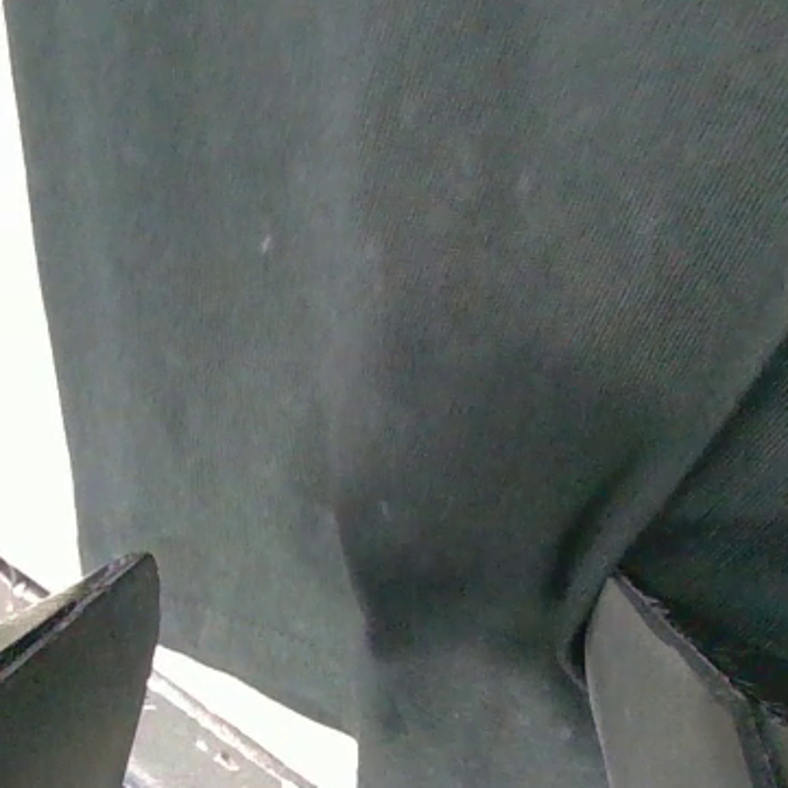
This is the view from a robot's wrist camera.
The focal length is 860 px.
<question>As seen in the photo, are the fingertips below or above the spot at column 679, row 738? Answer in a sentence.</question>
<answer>In the photo, the fingertips are above the spot at column 679, row 738.</answer>
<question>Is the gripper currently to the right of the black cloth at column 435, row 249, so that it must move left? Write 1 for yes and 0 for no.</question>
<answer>0</answer>
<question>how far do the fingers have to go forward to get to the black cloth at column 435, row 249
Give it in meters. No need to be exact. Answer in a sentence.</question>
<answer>The fingertips would draw level with the black cloth at column 435, row 249 after a forward move of 0.02 meters.</answer>
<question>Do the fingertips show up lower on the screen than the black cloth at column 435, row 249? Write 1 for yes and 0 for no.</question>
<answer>1.</answer>
